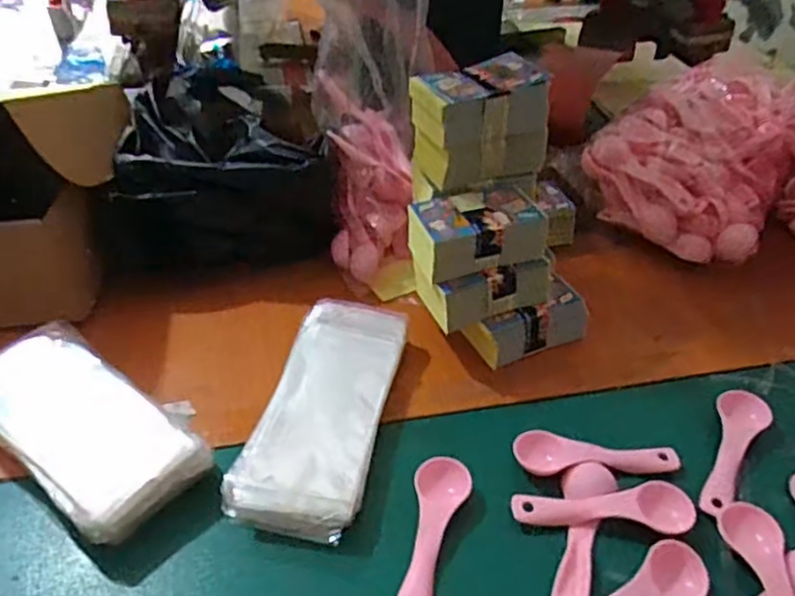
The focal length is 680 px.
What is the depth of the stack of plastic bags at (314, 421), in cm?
49.4
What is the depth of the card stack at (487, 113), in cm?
55.9
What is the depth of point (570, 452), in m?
0.469
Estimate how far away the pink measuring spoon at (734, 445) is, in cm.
47.3
